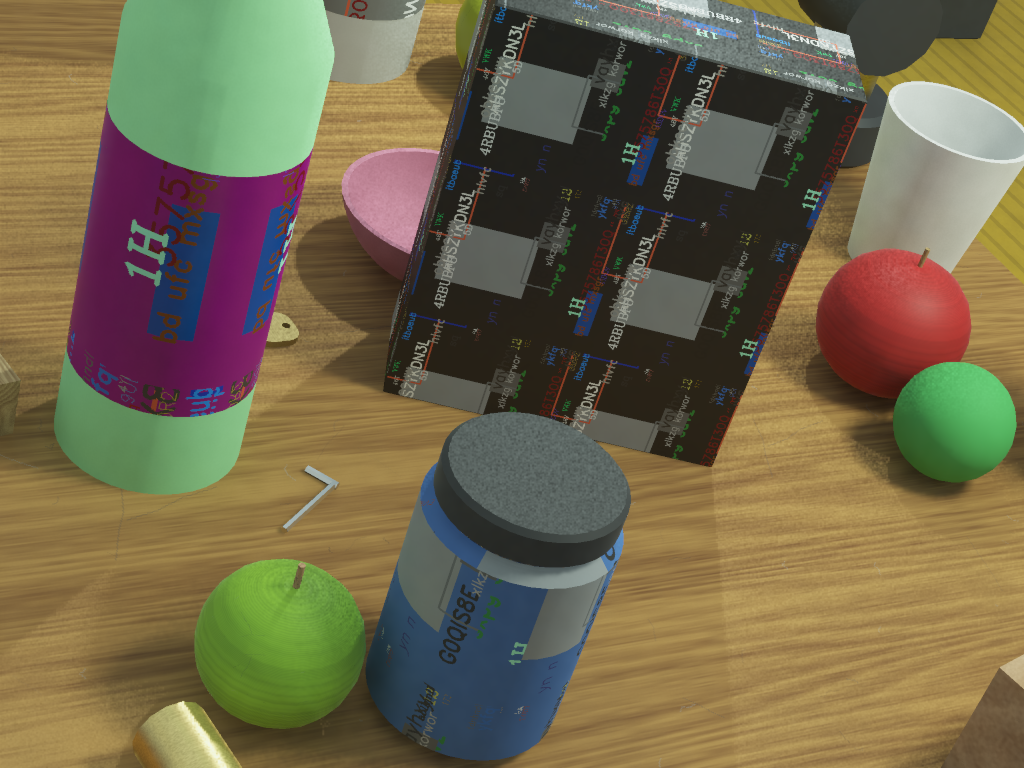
(1) In this image, is the jar narrower than 40 mm? Answer yes or no.
Solution: no
(2) So how long's the jar, in millimeters?
Solution: 125
(3) Estimate how far from the lens the ball is. In millimeters, please.
Solution: 885
(4) What's the 3D distance the cup located at <933, 176> to the ball located at <954, 422>, in millimeters?
Solution: 178
(5) What's the z-distance of the cup from the camera, in millimeters?
Solution: 1010
